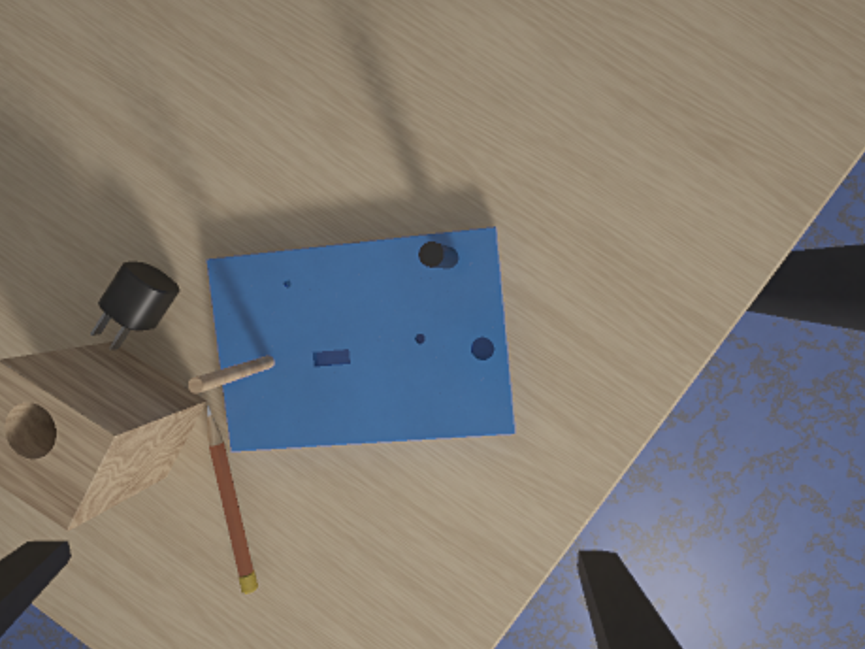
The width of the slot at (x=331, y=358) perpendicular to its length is 0.3 inches.
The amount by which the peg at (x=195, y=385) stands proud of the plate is 2.7 inches.
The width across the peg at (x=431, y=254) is 0.4 inches.
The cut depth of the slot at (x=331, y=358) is 0.2 inches.
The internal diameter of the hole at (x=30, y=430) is 1.0 inches.
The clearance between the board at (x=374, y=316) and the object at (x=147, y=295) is 0.8 inches.
